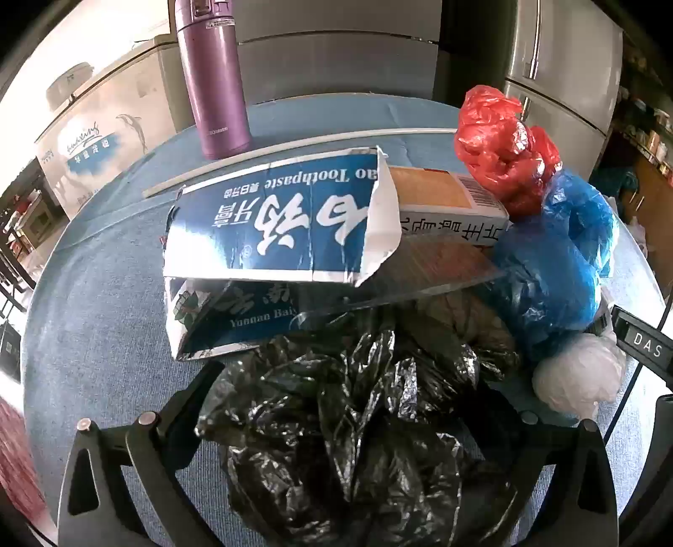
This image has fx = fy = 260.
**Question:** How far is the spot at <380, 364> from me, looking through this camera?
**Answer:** roughly 7.5 cm

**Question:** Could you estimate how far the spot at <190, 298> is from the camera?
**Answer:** roughly 10.7 cm

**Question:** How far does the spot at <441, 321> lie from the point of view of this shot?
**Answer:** roughly 8.6 cm

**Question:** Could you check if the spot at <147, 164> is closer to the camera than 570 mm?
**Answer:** yep

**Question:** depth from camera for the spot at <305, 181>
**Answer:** roughly 8.0 cm

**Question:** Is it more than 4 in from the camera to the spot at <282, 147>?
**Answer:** yep

